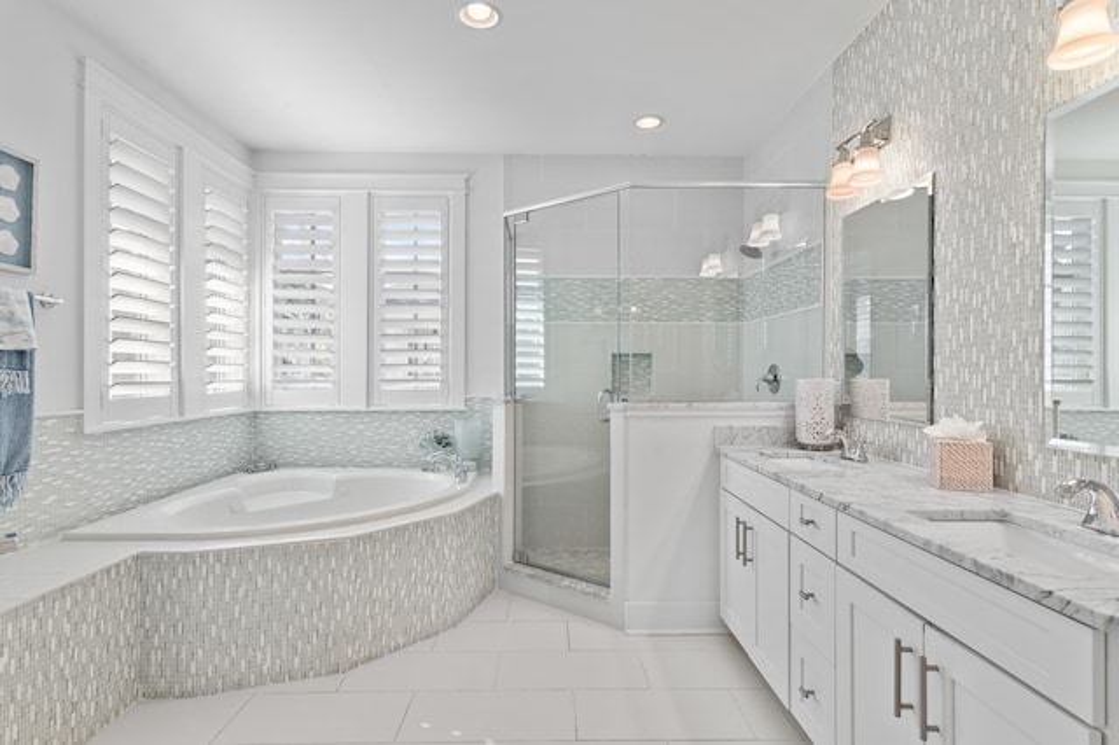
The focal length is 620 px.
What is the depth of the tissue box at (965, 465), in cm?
178.0
